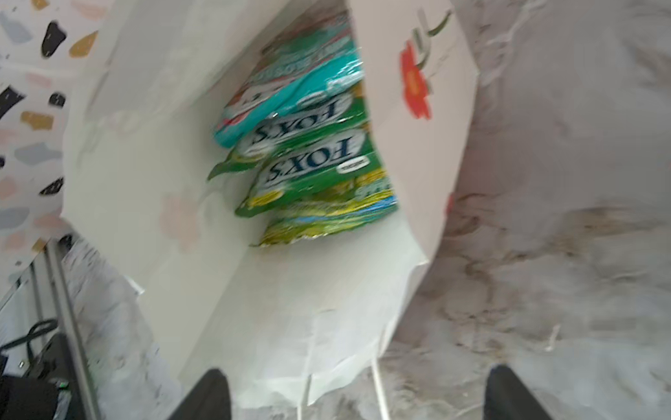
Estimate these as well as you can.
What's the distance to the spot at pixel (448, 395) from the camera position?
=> about 0.296 metres
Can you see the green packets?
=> yes
